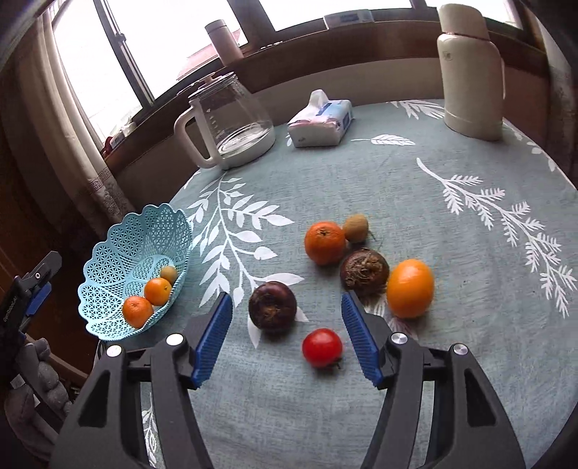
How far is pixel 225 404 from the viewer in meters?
0.14

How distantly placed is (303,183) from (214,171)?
265 mm

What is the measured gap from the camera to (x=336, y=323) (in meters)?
0.17

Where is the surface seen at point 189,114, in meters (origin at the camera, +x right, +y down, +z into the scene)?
(-0.186, -0.236, 0.347)

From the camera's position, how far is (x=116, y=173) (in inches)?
31.73

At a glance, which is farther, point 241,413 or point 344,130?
point 344,130

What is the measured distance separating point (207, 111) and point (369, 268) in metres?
0.41

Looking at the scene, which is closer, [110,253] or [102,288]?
[102,288]

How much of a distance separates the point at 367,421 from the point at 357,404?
0.051 ft

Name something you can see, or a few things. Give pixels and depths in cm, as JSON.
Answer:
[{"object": "red tomato", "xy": [322, 347], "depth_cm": 13.8}, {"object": "basket", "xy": [119, 253], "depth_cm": 30.0}]

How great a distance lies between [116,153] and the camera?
72.1 centimetres

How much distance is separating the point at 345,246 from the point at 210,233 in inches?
7.83

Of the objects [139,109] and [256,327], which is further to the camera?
[139,109]

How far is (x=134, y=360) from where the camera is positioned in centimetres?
6.2

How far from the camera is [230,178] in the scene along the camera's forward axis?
1.356 feet

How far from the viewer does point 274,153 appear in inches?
16.63

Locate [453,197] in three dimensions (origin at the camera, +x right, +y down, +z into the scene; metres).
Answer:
(0.185, -0.045, 0.195)

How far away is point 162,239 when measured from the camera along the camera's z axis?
0.32 meters
